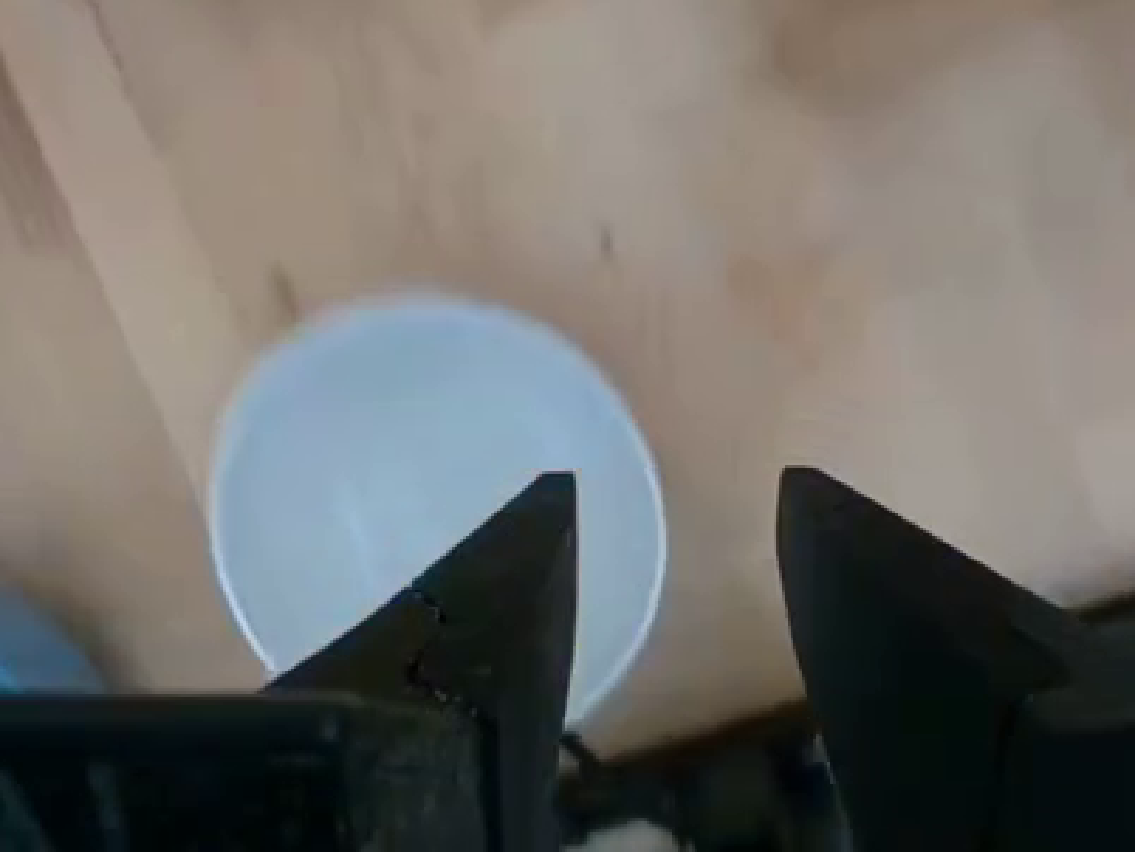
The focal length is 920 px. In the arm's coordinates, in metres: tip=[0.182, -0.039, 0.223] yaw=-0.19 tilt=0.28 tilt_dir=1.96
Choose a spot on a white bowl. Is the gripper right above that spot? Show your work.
White bowl: at (427, 399)
Where the gripper would land: (714, 321)
Offset right in the image ≈ -0.110 m
Offset up in the image ≈ -0.032 m
Image right, in the arm's axes = (cos(yaw), sin(yaw)) = (cos(-0.19), sin(-0.19)) = (0.982, -0.189)
Image up, in the arm's axes = (-sin(yaw), cos(yaw)) = (0.189, 0.982)
Move = offset right × image right + offset up × image up = -0.110 × (0.982, -0.189) + (-0.032) × (0.189, 0.982) = (-0.114, -0.011) m
Target = tip + move = (0.182, -0.039) + (-0.114, -0.011) = (0.068, -0.050) m
Distance to move = √((-0.114)² + (-0.011)²) = 0.115 m
Lined up (within 0.02 m)? 0.115 ≥ 0.02, so no
